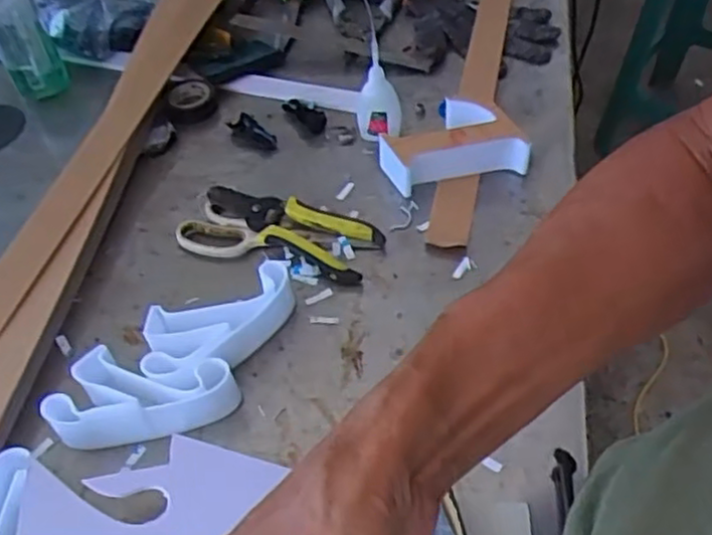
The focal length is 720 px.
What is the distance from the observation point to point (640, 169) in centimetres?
33.2

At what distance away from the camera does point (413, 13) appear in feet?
2.926

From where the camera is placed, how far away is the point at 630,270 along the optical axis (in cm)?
31.8

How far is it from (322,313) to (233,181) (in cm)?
19.1

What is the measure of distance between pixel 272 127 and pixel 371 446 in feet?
1.885

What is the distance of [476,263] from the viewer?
633 mm

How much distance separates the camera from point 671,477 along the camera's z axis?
1.041 feet

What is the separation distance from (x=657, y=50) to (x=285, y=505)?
74.05 inches

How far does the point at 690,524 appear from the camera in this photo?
0.275 m

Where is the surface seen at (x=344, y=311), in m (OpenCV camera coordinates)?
(-0.010, 0.037, 0.610)

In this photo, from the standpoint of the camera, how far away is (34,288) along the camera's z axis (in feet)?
2.045

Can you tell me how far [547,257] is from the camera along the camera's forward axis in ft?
1.035

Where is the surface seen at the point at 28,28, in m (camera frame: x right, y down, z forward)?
(-0.349, -0.255, 0.763)

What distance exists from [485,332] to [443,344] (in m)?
0.020

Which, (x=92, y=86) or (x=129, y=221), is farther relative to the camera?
(x=92, y=86)

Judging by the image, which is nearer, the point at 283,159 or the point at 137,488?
the point at 137,488

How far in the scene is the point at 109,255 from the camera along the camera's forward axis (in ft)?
2.216

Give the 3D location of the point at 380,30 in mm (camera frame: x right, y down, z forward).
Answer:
(31, -294, 888)

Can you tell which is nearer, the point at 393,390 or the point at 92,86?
the point at 393,390

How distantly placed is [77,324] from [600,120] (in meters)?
1.594

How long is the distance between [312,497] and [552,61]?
70.3 centimetres

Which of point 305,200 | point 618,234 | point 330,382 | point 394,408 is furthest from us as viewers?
point 305,200

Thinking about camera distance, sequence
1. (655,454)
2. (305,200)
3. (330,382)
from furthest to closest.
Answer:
1. (305,200)
2. (330,382)
3. (655,454)
